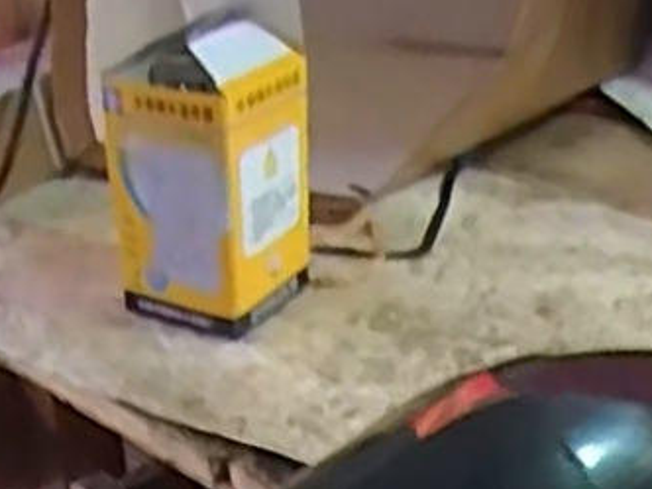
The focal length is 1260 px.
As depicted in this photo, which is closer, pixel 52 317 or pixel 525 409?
pixel 525 409

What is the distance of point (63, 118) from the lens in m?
0.752

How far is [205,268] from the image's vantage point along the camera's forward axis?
0.571m

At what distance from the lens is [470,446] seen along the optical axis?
0.305 metres

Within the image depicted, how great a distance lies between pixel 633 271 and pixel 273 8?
21.4 centimetres

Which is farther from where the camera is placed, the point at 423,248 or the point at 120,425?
the point at 423,248

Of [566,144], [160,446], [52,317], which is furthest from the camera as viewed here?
[566,144]

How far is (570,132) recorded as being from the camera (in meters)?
0.748

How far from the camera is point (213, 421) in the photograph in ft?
1.723

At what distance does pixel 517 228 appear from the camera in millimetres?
666

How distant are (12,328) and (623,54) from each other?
0.423 m

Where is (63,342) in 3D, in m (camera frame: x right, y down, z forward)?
(-0.123, 0.046, 0.588)

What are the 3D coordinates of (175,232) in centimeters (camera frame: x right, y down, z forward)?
(-6.8, -0.5, 57.1)

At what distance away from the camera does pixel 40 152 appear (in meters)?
0.742

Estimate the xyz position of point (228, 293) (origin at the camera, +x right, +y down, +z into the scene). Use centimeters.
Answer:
(-4.4, 2.2, 57.5)

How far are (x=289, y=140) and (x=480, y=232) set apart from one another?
13.6cm

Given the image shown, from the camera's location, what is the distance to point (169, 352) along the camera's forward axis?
570mm

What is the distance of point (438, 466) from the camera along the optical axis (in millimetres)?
302

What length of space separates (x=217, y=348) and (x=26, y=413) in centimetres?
23.4

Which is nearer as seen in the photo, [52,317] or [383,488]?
[383,488]

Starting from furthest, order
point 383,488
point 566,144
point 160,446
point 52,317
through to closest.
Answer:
point 566,144 → point 52,317 → point 160,446 → point 383,488

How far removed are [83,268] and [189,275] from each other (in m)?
0.086

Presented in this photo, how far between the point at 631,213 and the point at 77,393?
31.0 cm
